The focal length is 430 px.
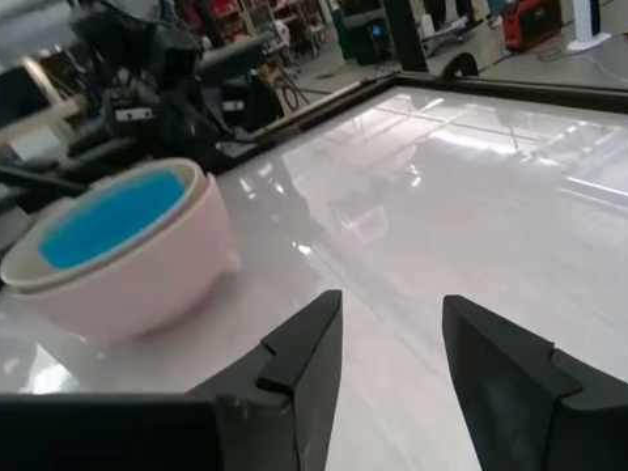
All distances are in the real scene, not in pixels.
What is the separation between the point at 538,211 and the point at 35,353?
0.476m

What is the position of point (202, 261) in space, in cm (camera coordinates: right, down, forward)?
(-9.0, 2.1, 35.5)

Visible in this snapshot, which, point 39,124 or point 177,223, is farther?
point 39,124

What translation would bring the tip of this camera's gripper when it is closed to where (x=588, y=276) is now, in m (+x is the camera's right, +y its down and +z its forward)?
(0.151, 0.007, 0.141)

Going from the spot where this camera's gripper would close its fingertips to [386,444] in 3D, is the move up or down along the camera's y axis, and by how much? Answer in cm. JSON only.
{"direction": "down", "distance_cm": 8.9}

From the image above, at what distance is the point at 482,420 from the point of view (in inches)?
3.08

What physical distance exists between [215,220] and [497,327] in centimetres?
31.1

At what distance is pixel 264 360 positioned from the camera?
0.069 m

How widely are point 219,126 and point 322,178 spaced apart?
0.195 meters

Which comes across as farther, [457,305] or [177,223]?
[177,223]

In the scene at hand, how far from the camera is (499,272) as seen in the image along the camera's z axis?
0.283 metres

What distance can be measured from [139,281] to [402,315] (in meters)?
0.193

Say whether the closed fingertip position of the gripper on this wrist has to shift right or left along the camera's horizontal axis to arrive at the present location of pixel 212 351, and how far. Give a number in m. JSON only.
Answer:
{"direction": "left", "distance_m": 0.098}

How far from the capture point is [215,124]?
0.618m

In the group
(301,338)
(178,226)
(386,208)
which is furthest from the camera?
(386,208)

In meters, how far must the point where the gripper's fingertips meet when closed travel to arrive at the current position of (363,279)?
0.229

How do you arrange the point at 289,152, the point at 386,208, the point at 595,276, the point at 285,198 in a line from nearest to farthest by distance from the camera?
the point at 595,276 < the point at 386,208 < the point at 285,198 < the point at 289,152

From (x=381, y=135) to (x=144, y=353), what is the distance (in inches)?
15.96

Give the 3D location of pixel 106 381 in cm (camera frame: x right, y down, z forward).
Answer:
(-16.4, 11.7, 35.1)

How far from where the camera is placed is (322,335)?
0.078 m

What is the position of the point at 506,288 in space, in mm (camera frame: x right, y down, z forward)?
(127, 35, 267)

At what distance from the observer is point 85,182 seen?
658 mm

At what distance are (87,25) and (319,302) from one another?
0.562 meters

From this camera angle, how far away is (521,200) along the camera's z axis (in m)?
0.341

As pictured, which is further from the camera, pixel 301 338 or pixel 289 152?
pixel 289 152

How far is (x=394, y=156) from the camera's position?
513mm

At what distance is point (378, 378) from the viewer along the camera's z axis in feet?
0.820
